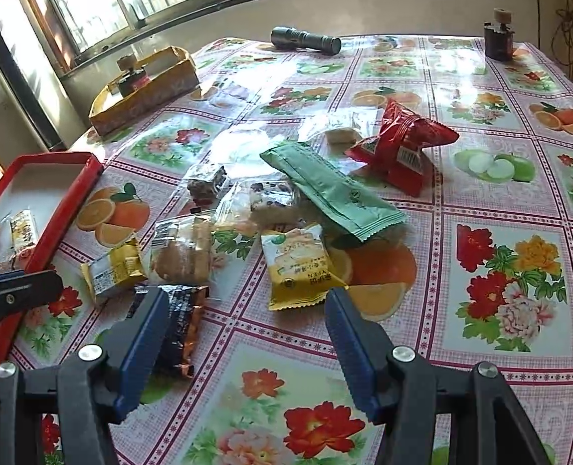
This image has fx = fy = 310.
How far away from the viewer does the spot at pixel (293, 92) sit? In metres, please. Reply in plain English.
About 0.413 metres from the camera.

I'm trying to tell which is farther from the camera, the spot at pixel (8, 171) or the spot at pixel (446, 355). Reply in plain English.
The spot at pixel (8, 171), by depth.

What is the distance between the camera and the spot at pixel (176, 346)? In metres, please. Reply in plain English.
Roughly 0.176 metres from the viewpoint.

Measure how far the spot at pixel (293, 92) and the spot at pixel (176, 346) are from each other. In metres, please. Reply in plain English.
Roughly 0.371 metres in a straight line.

Identify the one closer to the camera: the spot at pixel (281, 305) or the spot at pixel (112, 229). Reply in plain English.
The nearer one is the spot at pixel (281, 305).

What's the distance from my viewpoint to the spot at pixel (203, 413)? In metres, please. Reply in plain English.
The camera is 0.156 metres from the spot at pixel (203, 413).

